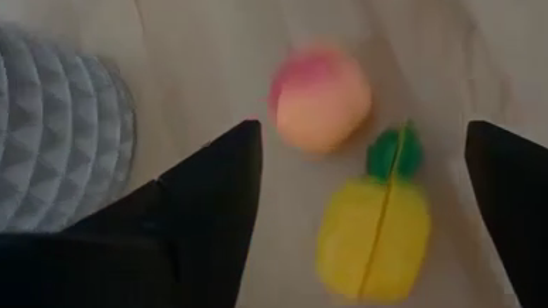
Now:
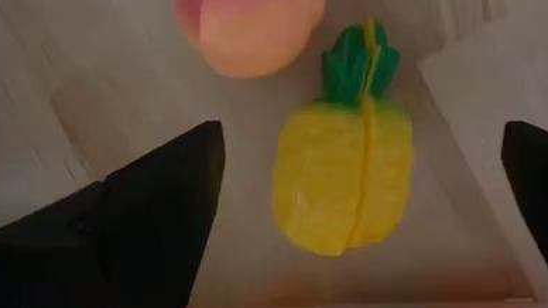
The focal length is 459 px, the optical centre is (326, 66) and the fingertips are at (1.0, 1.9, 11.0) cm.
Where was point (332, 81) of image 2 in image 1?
[372, 163]
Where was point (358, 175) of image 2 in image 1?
[376, 229]
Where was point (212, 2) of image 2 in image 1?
[288, 98]
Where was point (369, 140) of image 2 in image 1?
[387, 201]
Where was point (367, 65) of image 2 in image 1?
[395, 151]
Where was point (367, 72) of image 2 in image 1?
[395, 156]
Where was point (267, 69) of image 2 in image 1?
[321, 146]
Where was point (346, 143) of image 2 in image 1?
[371, 204]
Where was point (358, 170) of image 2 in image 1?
[376, 225]
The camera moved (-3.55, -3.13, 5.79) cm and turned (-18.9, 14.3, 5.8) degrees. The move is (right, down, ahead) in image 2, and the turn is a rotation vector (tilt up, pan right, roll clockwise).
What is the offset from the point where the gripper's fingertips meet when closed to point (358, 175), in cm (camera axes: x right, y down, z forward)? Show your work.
Same point in image 1: (376, 229)
Lens distortion: small
Corrected for the turn = (376, 229) rotated by (18.9, -14.3, -5.8) degrees = (268, 71)
Parallax in y = 71 - 175 = -104 px
Pixels from centre = 71 - 66 = 5 px
Depth = (focal length × move down - pixels from centre × move ahead) / parallax = (459 × (-3.13) - 5 × 5.79) / (-104) = (-1436.67 - 28.95) / (-104) = -1465.62 / (-104) = 14.1 cm
Right of the camera = (x - centre x) × depth / focal length = (358 - 326) × 14.1 / 459 = 1.0 cm
Down from the camera = (y - centre y) × depth / focal length = (175 - 66) × 14.1 / 459 = 3.3 cm
From the fingertips = (right, down, depth) - fingertips = (1.0, 3.3, 14.1) - (1.0, 1.9, 11.0) = (0.0, 1.4, 3.1) cm
Is that point where the fingertips would close? no
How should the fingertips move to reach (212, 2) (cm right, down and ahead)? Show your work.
Same point in image 1: (288, 98)
Lens distortion: small
Corrected for the turn = (288, 98) rotated by (18.9, -14.3, -5.8) degrees = (159, -49)
Parallax in x = 159 - 212 = -53 px
Pixels from centre = 159 - 326 = -167 px
Depth = (focal length × move right - pixels from centre × move ahead) / parallax = (459 × (-3.55) - (-167) × 5.79) / (-53) = (-1629.45 - (-966.93)) / (-53) = -662.52 / (-53) = 12.5 cm
Right of the camera = (x - centre x) × depth / focal length = (212 - 326) × 12.5 / 459 = -3.1 cm
Down from the camera = (y - centre y) × depth / focal length = (2 - 66) × 12.5 / 459 = -1.7 cm
From the fingertips = (right, down, depth) - fingertips = (-3.1, -1.7, 12.5) - (1.0, 1.9, 11.0) = (-4.1, -3.6, 1.5) cm
Is that point where the fingertips would close? no
